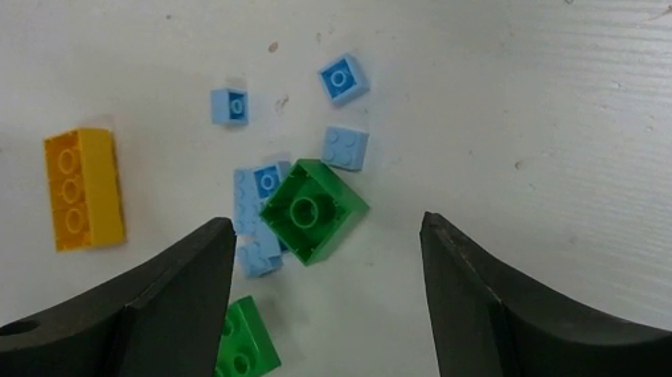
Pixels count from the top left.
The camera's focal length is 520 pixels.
Operator: If this photo were flipped left-to-right, on which side would the yellow brick at [85, 196] appear, right or left?
Robot: right
Operator: To shift a zoomed-in viewing window from the yellow brick at [85, 196] over to the green lego at [314, 209], would the window move right or left?
Robot: right
